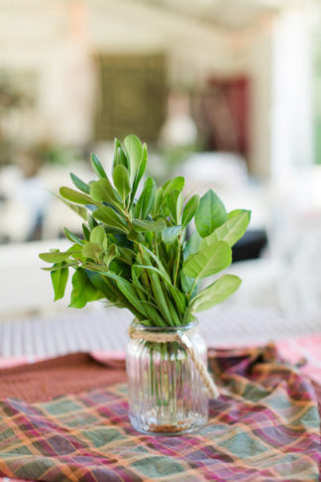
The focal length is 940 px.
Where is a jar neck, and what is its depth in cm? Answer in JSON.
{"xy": [164, 328], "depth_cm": 97.4}
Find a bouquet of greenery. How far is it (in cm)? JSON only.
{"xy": [145, 242], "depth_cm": 96.3}
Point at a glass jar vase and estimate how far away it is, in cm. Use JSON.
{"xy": [165, 382], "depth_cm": 97.6}
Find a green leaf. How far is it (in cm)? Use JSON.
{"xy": [140, 172], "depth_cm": 97.3}
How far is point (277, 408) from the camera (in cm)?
99.5
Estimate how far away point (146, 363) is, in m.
0.983
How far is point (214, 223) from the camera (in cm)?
97.0
